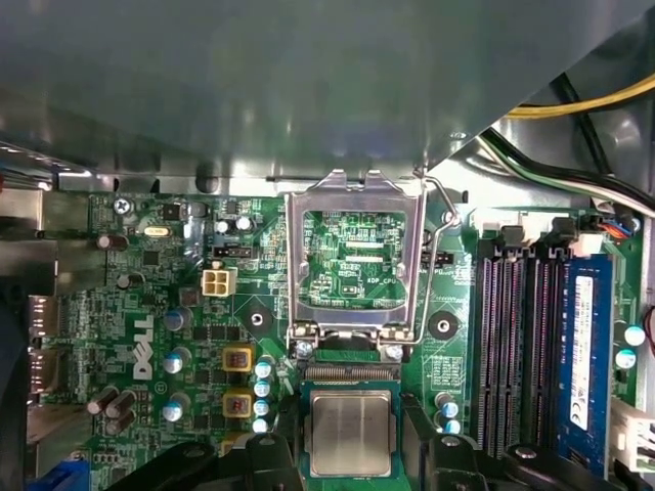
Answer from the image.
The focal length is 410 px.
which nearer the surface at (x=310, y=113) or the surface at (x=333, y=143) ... The surface at (x=310, y=113)
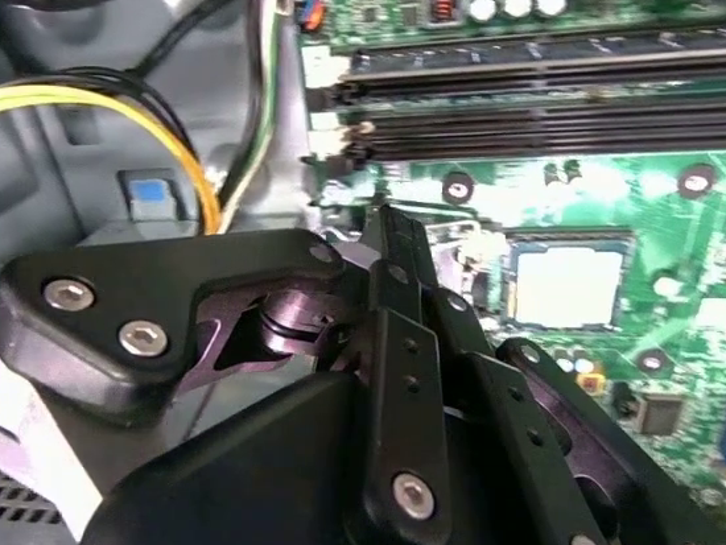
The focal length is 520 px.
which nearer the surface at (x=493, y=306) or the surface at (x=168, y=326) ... The surface at (x=168, y=326)
